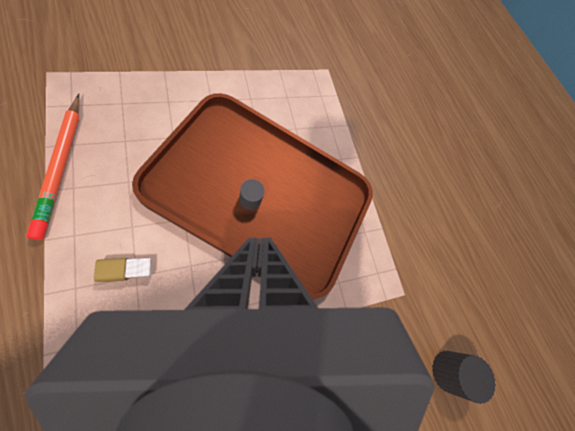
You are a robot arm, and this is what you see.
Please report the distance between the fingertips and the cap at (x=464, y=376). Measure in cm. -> 21.0 cm, roughly.
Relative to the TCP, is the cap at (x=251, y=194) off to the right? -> No.
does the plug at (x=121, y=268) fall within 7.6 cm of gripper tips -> No.
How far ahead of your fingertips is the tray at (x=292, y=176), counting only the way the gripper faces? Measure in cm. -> It's 12.8 cm.
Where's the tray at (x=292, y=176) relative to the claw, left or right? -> Confirmed: right.
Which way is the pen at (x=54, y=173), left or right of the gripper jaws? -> Confirmed: left.
